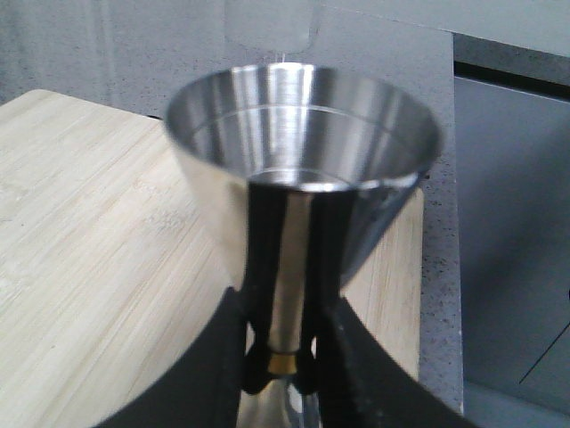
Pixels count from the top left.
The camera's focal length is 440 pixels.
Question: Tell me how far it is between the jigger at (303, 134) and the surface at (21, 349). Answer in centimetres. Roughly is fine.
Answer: Approximately 13 centimetres.

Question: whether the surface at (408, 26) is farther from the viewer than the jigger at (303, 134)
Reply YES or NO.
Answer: YES

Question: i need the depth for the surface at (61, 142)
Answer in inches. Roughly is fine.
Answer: The surface at (61, 142) sits about 11 inches away.

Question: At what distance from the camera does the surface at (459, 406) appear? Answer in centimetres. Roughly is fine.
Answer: Maybe 18 centimetres.

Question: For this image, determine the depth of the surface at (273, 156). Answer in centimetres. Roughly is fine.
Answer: The depth is 12 centimetres.

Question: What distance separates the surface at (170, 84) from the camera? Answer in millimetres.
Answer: I'd estimate 390 millimetres.

